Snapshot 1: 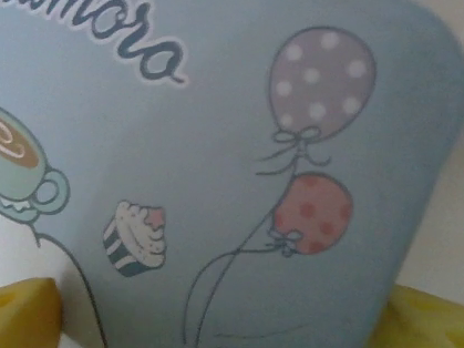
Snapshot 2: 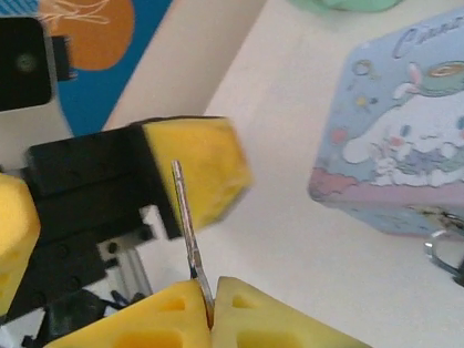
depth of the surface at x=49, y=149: 19.3 cm
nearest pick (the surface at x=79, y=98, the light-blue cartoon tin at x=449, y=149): the light-blue cartoon tin at x=449, y=149
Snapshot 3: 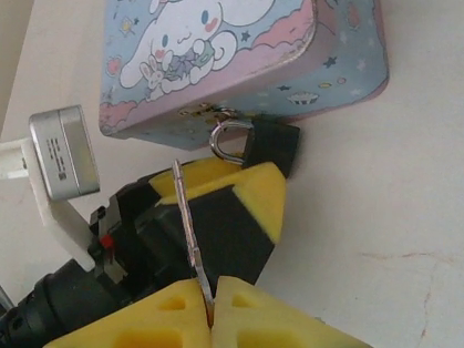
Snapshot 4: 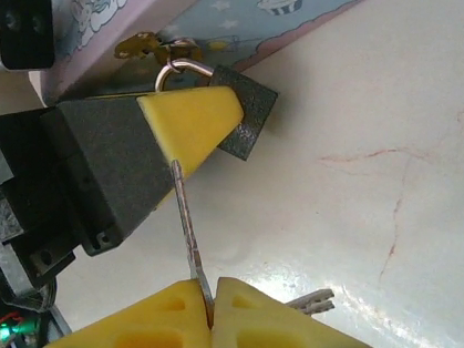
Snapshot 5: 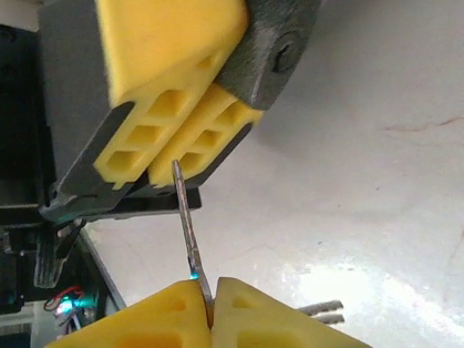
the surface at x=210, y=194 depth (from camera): 26.9 cm
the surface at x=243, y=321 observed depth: 7.5 cm
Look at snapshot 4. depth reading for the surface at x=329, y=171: 17.7 cm
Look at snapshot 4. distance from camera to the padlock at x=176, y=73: 18.4 cm
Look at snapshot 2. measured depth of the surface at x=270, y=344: 7.5 cm
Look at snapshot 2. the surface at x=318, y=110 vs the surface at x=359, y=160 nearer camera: the surface at x=359, y=160
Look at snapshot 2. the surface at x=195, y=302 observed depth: 8.2 cm
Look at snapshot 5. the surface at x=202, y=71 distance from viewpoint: 10.7 cm
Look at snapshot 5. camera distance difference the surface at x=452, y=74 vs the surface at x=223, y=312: 6.3 cm
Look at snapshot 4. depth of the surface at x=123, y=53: 16.4 cm
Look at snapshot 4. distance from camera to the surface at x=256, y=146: 20.8 cm
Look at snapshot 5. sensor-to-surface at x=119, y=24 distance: 10.3 cm
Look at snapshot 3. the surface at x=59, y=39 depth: 55.9 cm
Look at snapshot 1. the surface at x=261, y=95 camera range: 6.8 cm
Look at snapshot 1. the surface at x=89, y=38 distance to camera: 7.9 cm
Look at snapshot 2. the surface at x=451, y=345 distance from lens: 27.0 cm
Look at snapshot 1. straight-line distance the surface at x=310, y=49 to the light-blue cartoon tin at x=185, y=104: 2.2 cm
